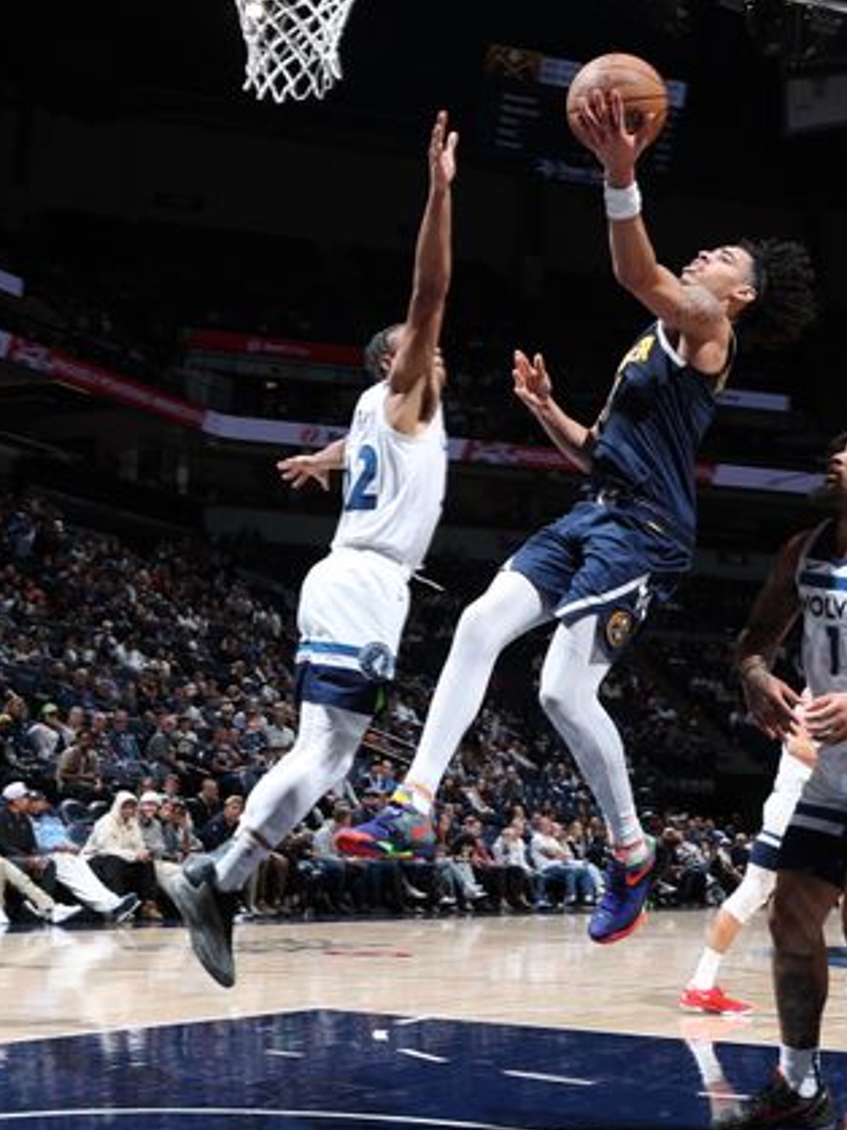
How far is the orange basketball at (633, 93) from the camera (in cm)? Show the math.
Edge pixels: (567, 98), (670, 99)
Real span ~ 29.6 cm
Span in pixels = sqrt((670 - 567)**2 + (99 - 98)**2) = 103 px
Focal length ~ 1710 px
Distance from the camera = focal length * real span / span in pixels = 1710 * 29.6 / 103 = 491.4 cm
